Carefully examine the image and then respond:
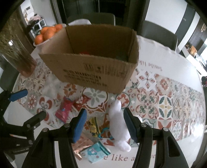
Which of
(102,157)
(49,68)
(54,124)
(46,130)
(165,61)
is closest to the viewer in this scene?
(46,130)

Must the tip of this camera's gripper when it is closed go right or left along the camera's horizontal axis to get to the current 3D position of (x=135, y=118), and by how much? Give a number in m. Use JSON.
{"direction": "right", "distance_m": 0.037}

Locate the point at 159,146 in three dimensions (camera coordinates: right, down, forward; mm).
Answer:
(55, 58, 50)

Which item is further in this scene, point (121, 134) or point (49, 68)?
point (49, 68)

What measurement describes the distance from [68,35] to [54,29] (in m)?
0.253

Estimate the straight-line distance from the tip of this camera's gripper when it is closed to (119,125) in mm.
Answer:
78

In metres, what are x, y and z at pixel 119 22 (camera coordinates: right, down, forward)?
(0.277, -1.239, 1.077)

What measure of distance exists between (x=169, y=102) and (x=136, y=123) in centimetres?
28.1

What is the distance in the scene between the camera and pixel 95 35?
0.214 m

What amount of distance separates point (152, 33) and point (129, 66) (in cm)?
54.2

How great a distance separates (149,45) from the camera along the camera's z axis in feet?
1.208

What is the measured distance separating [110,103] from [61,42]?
0.868ft

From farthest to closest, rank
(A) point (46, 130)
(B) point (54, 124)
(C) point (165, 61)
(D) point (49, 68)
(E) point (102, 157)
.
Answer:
(C) point (165, 61), (B) point (54, 124), (D) point (49, 68), (E) point (102, 157), (A) point (46, 130)

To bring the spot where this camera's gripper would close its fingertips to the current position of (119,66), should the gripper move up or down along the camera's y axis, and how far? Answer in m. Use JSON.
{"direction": "up", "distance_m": 0.073}

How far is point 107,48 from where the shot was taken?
25.5 cm

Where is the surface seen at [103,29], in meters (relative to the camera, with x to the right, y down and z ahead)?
(-0.005, -0.178, 0.188)

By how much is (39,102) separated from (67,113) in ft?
0.510

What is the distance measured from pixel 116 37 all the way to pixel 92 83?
16.0 cm

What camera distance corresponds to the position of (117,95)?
256 millimetres

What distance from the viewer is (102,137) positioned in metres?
0.206

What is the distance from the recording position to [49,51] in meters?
0.171

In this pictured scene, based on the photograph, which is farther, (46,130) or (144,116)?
(144,116)

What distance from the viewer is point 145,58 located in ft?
1.063

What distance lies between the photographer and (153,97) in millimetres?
252

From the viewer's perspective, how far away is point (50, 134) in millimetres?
61

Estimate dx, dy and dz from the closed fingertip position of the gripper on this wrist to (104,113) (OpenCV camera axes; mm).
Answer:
(-1, 39, 105)

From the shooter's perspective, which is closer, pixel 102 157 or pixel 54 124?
pixel 102 157
